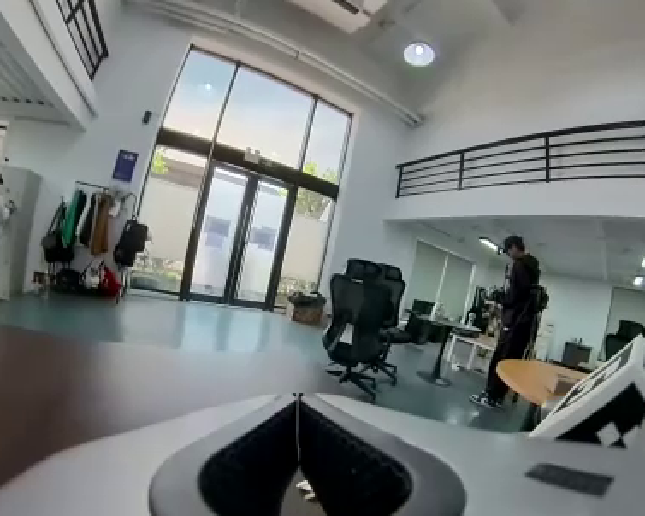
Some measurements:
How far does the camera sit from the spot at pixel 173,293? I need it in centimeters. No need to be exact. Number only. 398
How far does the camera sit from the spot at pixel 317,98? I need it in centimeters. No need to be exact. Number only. 507
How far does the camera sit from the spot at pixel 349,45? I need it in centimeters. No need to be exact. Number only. 471
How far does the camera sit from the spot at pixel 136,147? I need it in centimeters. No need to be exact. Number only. 320
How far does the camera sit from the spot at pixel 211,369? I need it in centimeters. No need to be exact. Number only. 56
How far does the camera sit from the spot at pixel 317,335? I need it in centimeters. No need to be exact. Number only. 391
